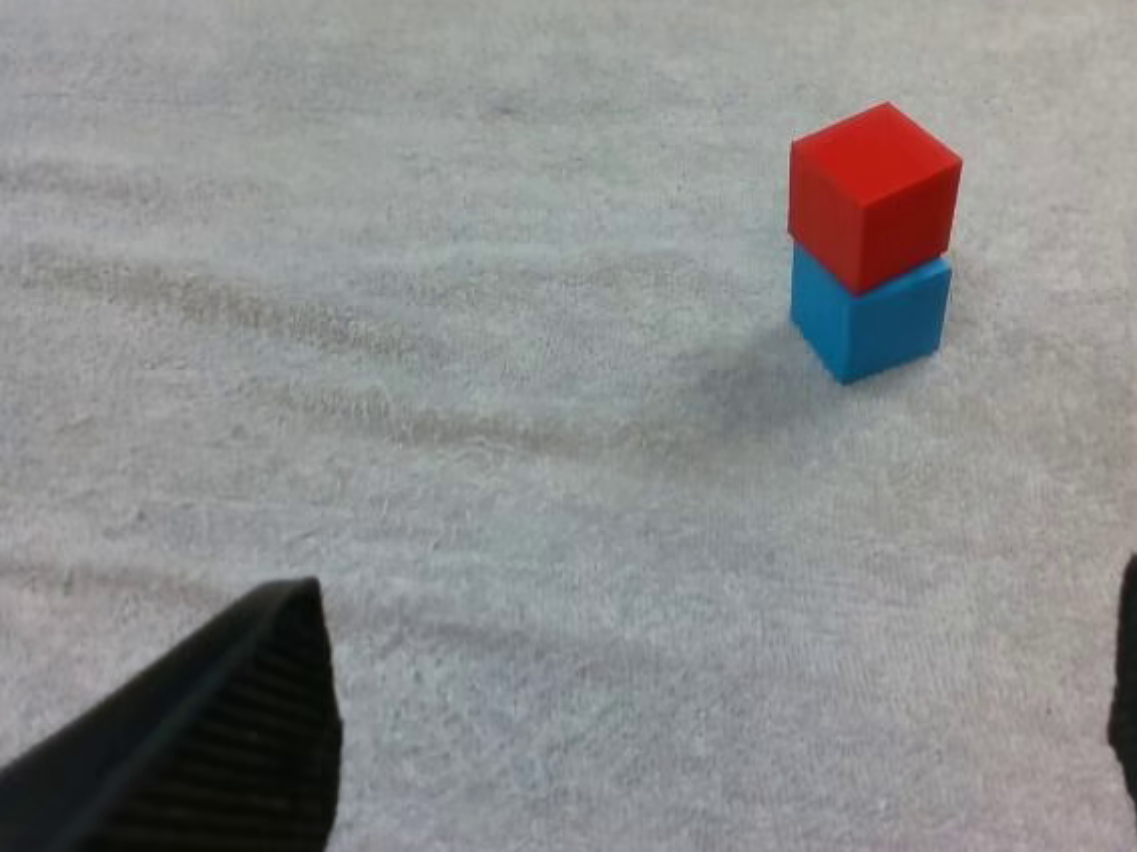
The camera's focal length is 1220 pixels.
[request] Is the red cube @ (x=872, y=179) too wide to fit between gripper fingers that open to 2.5 centimetres? True or false?
[reply] true
[request] If the robot picked up the blue cube @ (x=886, y=328) and carried it over to the red cube @ (x=872, y=179), would it move up or down in the image?
[reply] up
[request] Which direction must the blue cube @ (x=886, y=328) be moved, horizontally, to be centred in the photograph?
[reply] left
[request] Does the red cube @ (x=872, y=179) have to shift right or left so it's in the horizontal middle of the photo?
[reply] left
